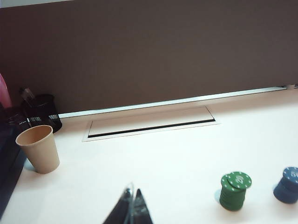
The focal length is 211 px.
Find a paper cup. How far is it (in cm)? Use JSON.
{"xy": [38, 148], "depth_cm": 45.2}
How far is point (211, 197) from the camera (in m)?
0.40
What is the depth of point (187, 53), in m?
0.63
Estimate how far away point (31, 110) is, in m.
0.60
